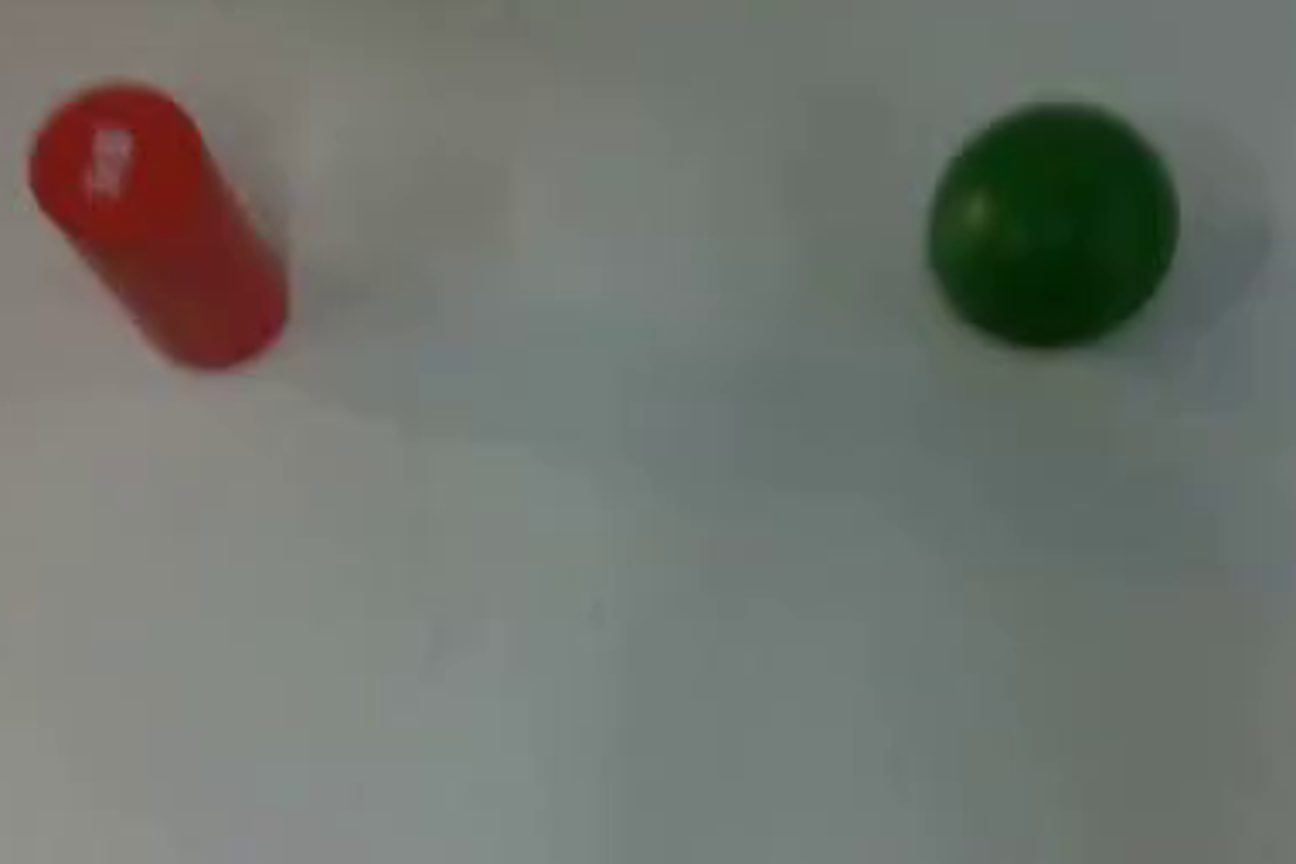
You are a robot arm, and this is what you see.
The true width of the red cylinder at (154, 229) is 1.1in.
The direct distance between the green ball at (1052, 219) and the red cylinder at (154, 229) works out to 6.0in.
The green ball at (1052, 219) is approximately 1.7in in width.
